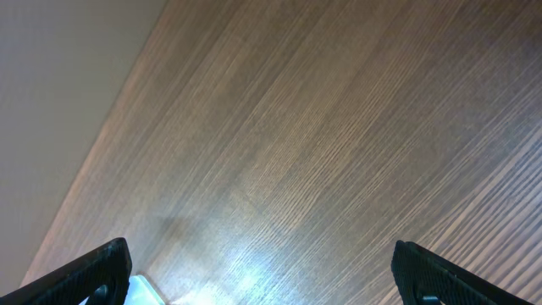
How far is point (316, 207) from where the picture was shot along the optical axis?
329 mm

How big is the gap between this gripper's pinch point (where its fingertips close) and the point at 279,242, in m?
0.262

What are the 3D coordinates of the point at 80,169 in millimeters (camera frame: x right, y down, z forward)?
(-355, 35, 513)

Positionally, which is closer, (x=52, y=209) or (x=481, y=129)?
(x=481, y=129)

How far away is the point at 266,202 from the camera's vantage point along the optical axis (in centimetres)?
35.6

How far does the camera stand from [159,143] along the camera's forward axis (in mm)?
437

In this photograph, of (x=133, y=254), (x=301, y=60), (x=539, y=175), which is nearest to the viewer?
(x=539, y=175)

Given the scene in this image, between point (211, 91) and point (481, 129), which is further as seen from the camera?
point (211, 91)

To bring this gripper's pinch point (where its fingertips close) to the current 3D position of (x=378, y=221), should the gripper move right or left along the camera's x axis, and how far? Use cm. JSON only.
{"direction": "right", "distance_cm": 12.0}

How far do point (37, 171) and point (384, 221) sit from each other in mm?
552

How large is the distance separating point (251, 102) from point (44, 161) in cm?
38.1

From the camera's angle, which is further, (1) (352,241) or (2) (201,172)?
(2) (201,172)

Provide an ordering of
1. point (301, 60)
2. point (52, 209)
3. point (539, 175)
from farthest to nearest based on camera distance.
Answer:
point (52, 209)
point (301, 60)
point (539, 175)

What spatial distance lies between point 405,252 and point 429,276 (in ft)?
0.042

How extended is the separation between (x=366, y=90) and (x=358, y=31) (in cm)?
7.2

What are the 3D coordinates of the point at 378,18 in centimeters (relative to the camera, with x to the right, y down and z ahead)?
(12.7, -15.5, 31.7)

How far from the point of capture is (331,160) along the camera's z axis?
326 mm

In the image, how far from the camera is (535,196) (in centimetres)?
25.0

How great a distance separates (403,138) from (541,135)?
0.376 ft

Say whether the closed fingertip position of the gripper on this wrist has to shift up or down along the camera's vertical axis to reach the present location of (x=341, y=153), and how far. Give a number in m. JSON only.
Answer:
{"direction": "up", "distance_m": 0.032}

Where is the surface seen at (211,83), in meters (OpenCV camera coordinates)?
(-0.085, -0.100, 0.406)

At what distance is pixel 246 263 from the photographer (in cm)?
36.0

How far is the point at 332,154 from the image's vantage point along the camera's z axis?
326 mm

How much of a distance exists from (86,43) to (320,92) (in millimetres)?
358

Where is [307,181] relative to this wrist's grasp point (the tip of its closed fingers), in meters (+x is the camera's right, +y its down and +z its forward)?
(0.048, 0.002, 0.241)

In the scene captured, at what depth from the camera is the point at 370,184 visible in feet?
1.006

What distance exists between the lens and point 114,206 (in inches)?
18.40
